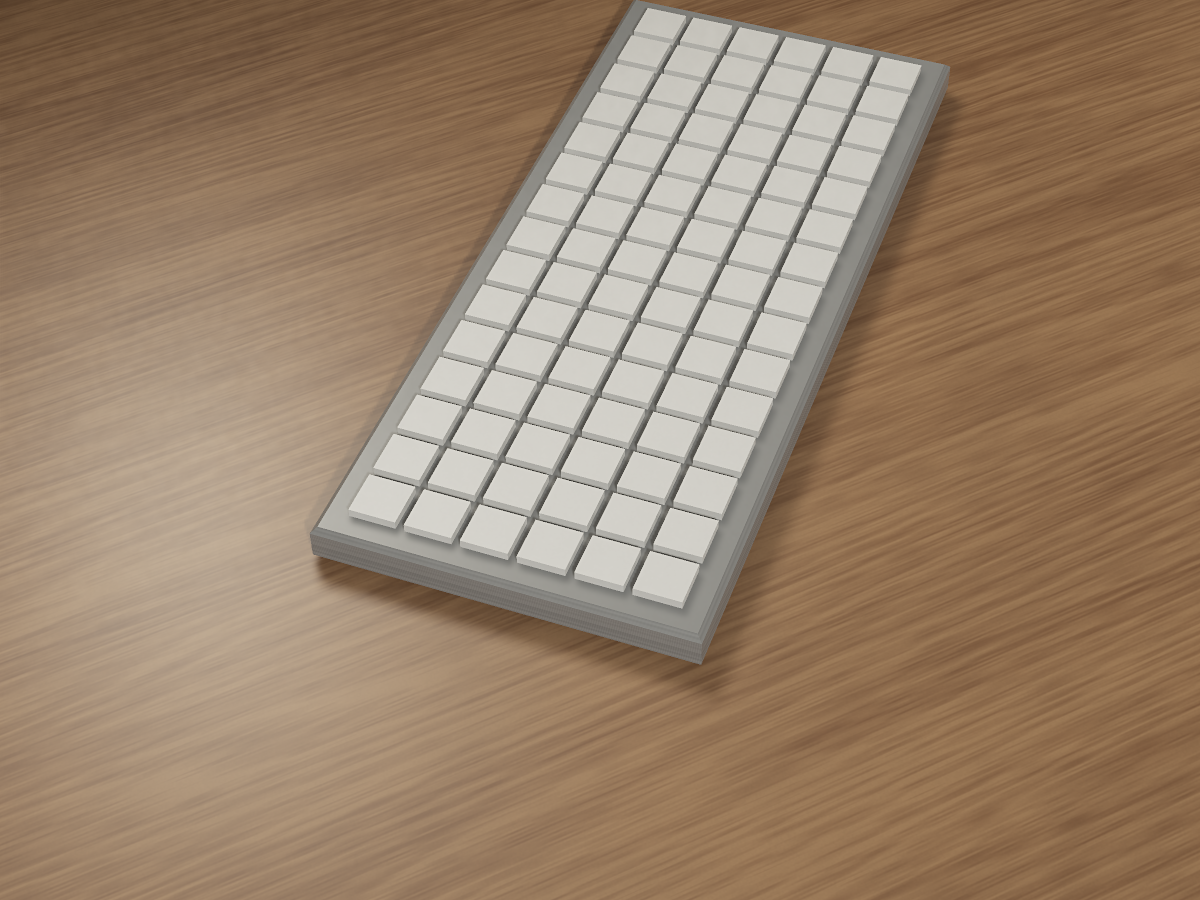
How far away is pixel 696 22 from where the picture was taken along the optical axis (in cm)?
88.1

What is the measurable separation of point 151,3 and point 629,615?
38.7 centimetres

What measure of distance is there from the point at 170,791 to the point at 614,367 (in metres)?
0.207

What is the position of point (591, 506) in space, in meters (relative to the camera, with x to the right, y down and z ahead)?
(-0.003, 0.018, 0.707)

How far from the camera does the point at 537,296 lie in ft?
2.551

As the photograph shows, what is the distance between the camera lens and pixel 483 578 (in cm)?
69.3

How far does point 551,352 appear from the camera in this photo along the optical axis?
755 millimetres

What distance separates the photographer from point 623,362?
2.465ft

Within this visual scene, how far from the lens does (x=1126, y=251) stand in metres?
0.812

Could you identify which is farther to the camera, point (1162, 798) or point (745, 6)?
point (745, 6)

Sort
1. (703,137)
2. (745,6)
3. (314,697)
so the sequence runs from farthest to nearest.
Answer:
(745,6)
(703,137)
(314,697)

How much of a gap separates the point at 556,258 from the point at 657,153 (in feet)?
0.213

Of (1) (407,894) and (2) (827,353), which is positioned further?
(2) (827,353)

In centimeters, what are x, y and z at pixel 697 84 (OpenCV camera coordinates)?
(3.7, -13.9, 85.4)

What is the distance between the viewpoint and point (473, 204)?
83.4cm

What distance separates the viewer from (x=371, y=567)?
0.708m

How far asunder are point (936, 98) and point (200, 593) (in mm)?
343
